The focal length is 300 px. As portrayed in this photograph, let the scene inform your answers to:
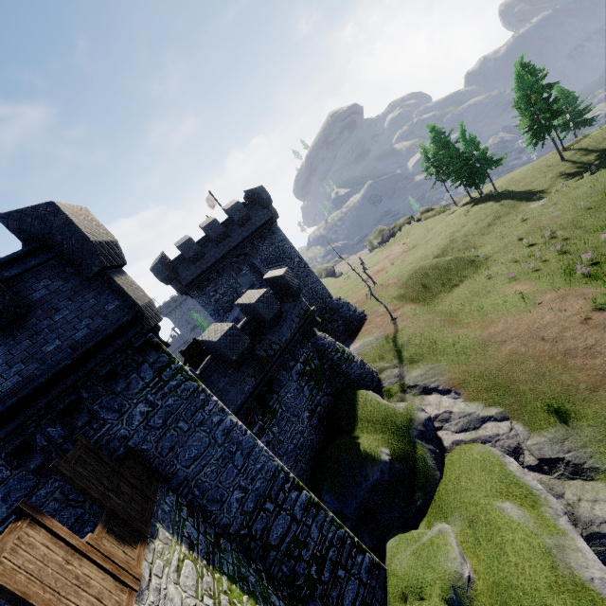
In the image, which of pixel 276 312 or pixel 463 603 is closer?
pixel 463 603

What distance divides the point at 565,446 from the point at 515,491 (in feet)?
10.7

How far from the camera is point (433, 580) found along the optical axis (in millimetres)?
9141

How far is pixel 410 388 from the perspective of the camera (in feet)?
59.8

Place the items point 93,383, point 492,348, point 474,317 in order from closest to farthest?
point 93,383 < point 492,348 < point 474,317

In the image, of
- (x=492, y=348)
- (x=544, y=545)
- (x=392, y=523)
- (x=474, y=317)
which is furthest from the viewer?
(x=474, y=317)

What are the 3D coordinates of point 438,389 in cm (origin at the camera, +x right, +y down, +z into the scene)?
(760, 485, 1695)

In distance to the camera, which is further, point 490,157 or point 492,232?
point 490,157

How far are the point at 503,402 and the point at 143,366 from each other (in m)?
15.4

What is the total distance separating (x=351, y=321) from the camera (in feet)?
94.5

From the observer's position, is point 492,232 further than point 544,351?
Yes

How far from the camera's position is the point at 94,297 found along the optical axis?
292 inches

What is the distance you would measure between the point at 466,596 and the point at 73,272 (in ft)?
44.2

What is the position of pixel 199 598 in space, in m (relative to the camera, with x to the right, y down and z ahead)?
(-1.93, 5.52, 5.65)

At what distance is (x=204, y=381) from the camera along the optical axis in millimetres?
13672

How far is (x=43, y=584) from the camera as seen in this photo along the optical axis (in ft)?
12.2

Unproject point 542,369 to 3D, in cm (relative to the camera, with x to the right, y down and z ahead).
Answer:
(1124, 314, 1424)

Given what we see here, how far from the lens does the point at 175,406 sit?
8.30m

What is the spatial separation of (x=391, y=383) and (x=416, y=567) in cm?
1021

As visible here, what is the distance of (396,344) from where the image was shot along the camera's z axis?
22.2 m

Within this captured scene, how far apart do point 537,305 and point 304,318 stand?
13617 mm

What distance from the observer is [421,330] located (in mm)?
21891

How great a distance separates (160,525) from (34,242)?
273 inches
